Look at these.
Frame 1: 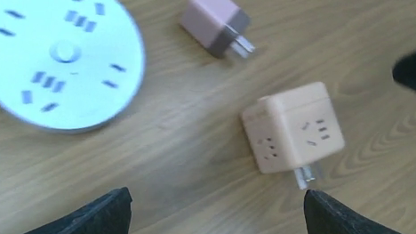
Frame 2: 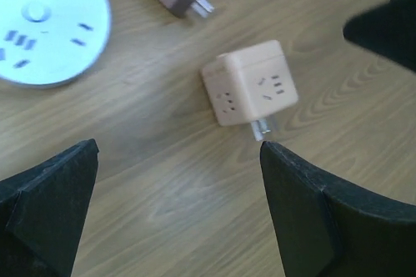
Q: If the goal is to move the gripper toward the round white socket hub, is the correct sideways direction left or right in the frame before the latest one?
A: Left.
